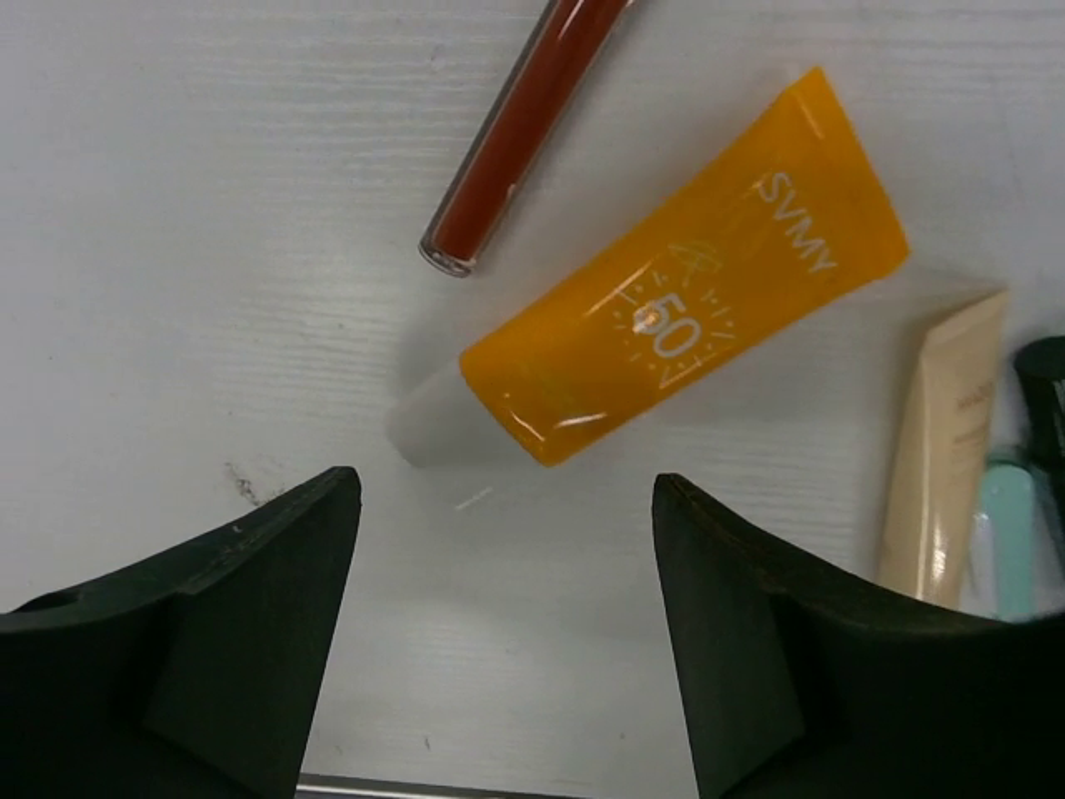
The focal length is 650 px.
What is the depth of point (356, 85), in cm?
12.9
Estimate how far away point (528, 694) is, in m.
0.221
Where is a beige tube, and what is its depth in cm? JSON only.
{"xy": [941, 456], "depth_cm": 14.5}
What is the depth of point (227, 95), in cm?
13.2
